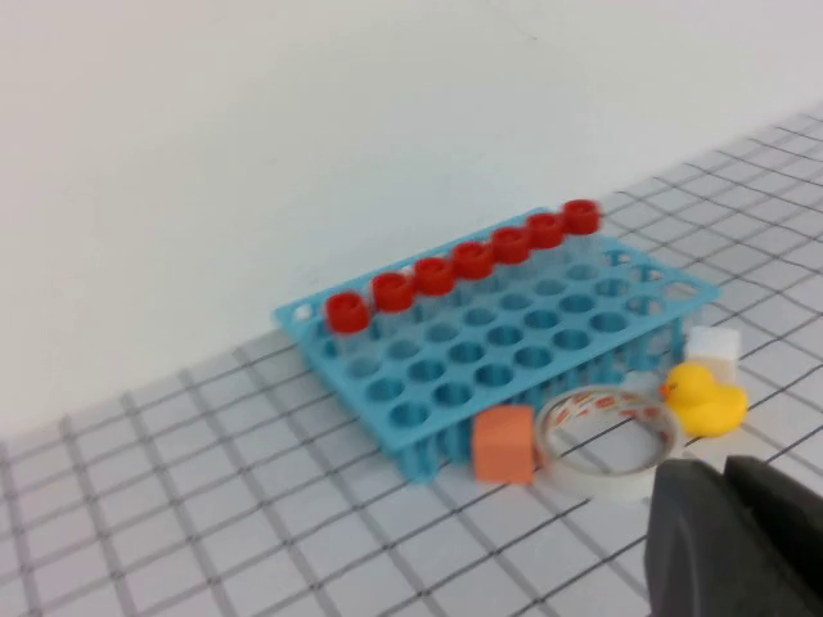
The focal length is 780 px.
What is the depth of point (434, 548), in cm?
44.0
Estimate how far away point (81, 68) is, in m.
0.497
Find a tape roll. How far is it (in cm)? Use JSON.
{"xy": [593, 399], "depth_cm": 52.8}
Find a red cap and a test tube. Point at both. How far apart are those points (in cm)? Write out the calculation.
Red cap: at (347, 311), depth ≈ 49.3 cm
Test tube: at (432, 270), depth ≈ 52.0 cm
Difference across the image ≈ 6.1 cm
Depth difference = 52.0 - 49.3 = 2.7 cm
Total distance = sqrt(difference across the image^2 + depth difference^2) = sqrt(6.1^2 + 2.7^2) = 6.7 cm
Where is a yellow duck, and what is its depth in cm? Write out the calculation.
Location: (710, 408)
Edges: (685, 430), (714, 382)
Size in pixels = sqrt((714 - 685)^2 + (430 - 382)^2) = 56 px
True size ≈ 3.6 cm
Distance = focal length * true size / size in pixels = 780 * 3.6 / 56 = 50.1 cm
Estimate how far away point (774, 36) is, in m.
0.871
